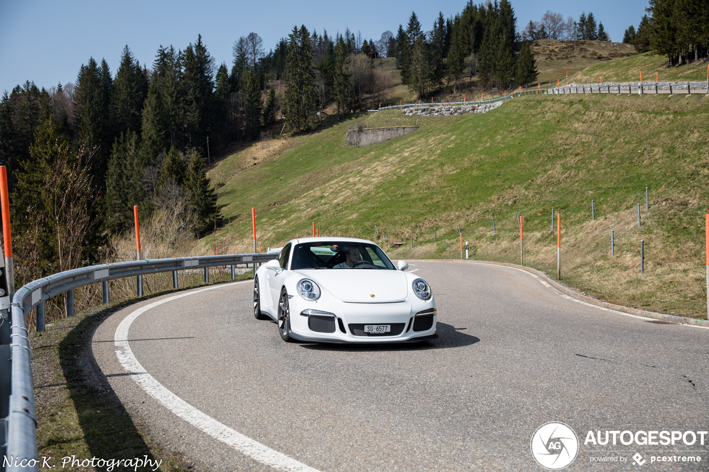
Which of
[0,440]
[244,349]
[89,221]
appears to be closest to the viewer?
[0,440]

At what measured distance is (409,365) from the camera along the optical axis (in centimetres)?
577

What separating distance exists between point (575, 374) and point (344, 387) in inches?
92.2

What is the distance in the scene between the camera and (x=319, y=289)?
6738 millimetres

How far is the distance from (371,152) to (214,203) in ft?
80.8

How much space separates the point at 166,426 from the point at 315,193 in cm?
5689

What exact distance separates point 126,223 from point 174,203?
57.2ft

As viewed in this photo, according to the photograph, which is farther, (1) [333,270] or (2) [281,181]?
(2) [281,181]

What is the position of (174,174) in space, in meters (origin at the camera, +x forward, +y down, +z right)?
(65.88, -7.69, -22.35)

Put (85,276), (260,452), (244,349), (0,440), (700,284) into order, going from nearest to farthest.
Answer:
(0,440) < (260,452) < (244,349) < (85,276) < (700,284)

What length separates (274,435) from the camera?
372 cm

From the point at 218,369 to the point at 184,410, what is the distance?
4.47 feet

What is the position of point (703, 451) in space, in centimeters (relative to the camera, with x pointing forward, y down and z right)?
(338, 137, 222)

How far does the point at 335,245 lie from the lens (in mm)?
8250

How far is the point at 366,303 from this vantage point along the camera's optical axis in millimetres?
6445

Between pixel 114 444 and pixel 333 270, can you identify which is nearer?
pixel 114 444

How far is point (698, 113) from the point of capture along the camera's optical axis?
3953 centimetres

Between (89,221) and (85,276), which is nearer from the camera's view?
(85,276)

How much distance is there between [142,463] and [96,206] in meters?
21.4

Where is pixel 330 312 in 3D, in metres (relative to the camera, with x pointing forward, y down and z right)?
(6.43, 0.93, -0.29)

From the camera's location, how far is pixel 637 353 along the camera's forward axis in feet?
20.7

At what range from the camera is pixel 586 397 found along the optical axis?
14.8 feet

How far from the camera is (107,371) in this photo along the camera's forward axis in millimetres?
5477
